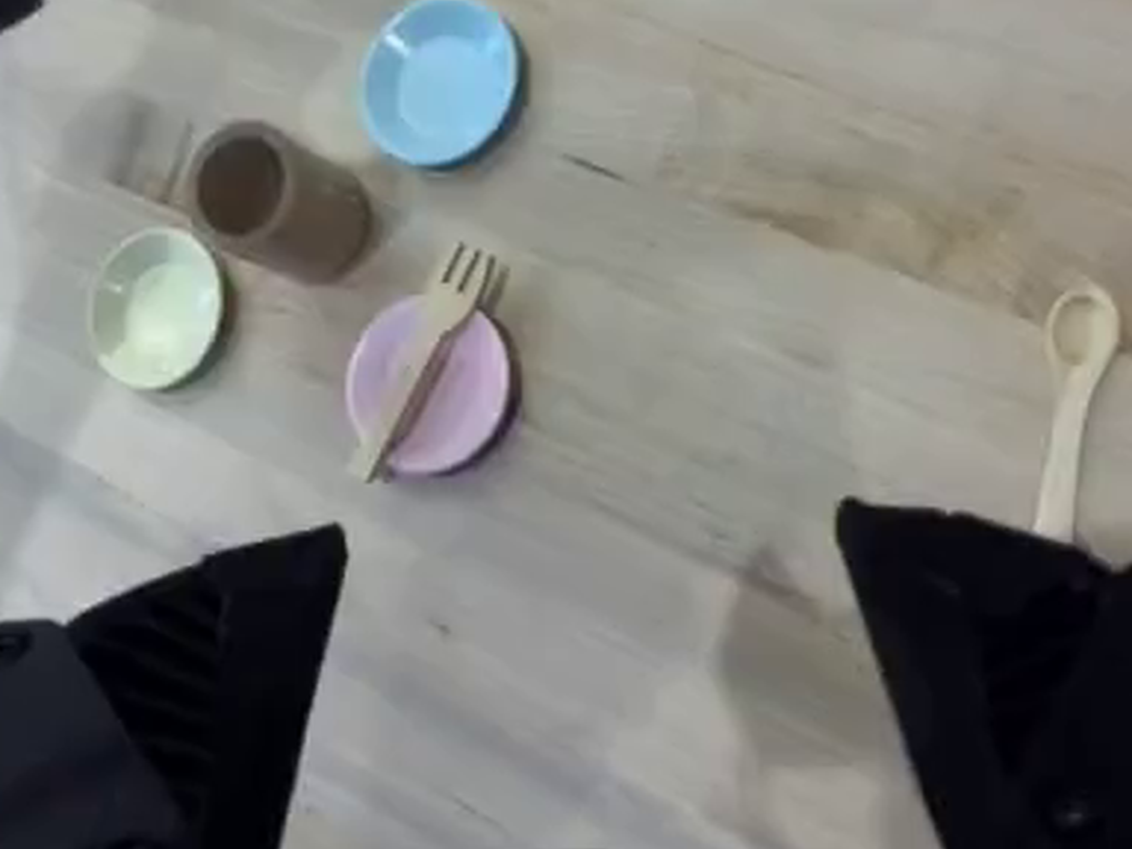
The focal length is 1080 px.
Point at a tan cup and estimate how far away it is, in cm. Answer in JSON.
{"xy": [278, 201], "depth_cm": 48.1}
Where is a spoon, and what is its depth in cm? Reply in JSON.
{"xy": [1083, 316], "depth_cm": 39.7}
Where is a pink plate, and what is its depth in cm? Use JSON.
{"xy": [461, 420], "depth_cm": 46.7}
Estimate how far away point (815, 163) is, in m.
0.437
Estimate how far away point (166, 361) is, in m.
0.525
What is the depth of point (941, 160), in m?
0.420
